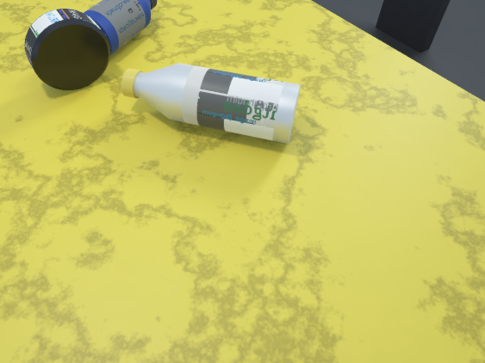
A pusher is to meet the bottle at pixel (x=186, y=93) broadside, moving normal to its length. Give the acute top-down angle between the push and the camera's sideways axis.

79 deg

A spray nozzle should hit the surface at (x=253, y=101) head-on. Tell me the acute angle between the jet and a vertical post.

40 deg

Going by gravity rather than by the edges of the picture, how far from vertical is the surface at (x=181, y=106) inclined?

13 deg

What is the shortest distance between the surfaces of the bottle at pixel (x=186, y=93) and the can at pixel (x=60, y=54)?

1.8 inches

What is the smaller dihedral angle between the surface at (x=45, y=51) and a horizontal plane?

90 deg

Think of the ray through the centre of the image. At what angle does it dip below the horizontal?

50 deg

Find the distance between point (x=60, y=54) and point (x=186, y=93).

5.9 inches

